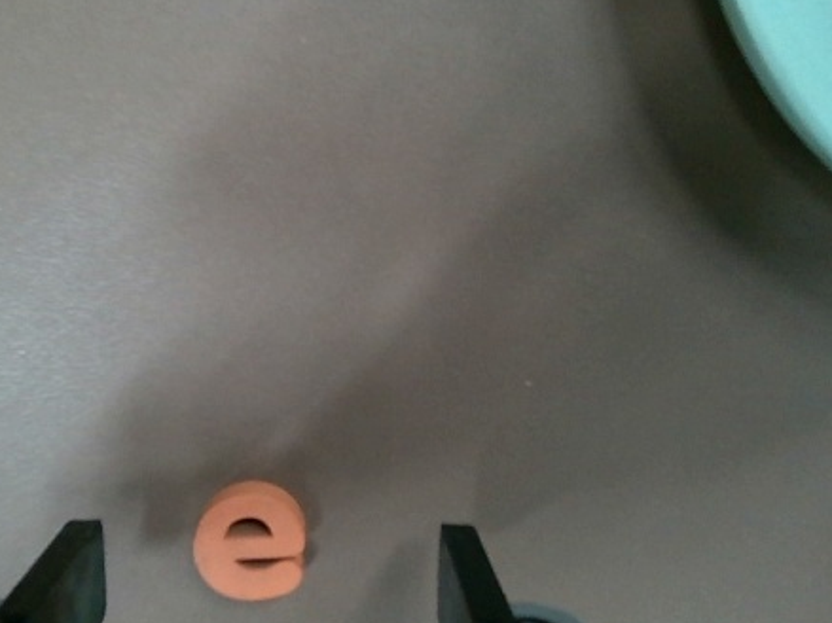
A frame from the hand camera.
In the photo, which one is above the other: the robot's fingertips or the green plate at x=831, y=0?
The green plate at x=831, y=0
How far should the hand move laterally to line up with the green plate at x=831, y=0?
Right 0.120 metres
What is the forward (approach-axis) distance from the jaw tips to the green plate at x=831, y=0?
0.006 metres
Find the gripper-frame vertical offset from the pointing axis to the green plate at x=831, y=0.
Up 0.121 metres
